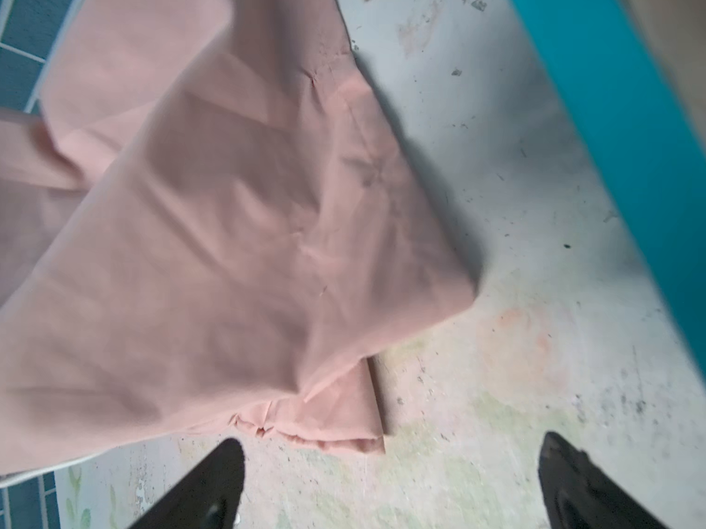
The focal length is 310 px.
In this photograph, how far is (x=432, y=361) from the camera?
177 mm

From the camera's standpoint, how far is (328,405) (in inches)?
8.01

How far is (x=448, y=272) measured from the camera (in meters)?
0.166

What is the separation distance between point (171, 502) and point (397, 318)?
126 millimetres

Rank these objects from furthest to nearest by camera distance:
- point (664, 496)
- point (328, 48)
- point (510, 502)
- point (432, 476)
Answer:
point (328, 48) > point (432, 476) > point (510, 502) > point (664, 496)

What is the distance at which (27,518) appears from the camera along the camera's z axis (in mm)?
589

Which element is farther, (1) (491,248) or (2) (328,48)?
(2) (328,48)

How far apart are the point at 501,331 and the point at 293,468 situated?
188mm

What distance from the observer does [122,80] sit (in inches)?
11.17

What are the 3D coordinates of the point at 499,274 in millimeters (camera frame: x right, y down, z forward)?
(77, 5, 156)

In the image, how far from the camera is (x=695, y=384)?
0.363ft

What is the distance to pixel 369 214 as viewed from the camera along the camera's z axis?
0.621 feet

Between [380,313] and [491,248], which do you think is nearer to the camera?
[491,248]

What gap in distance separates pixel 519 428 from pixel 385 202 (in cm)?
13.4

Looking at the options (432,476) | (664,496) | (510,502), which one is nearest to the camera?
(664,496)

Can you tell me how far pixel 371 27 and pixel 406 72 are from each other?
0.042 meters

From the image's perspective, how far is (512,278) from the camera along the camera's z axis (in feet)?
0.500

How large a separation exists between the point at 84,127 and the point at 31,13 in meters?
0.176

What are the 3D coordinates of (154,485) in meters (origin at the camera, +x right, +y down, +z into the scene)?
(-0.224, 0.237, 0.382)

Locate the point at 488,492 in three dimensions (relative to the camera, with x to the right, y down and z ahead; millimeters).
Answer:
(72, 112, 157)

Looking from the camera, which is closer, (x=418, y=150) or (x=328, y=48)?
(x=418, y=150)

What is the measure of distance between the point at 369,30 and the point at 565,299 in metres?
0.190

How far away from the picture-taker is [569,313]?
13.7 centimetres
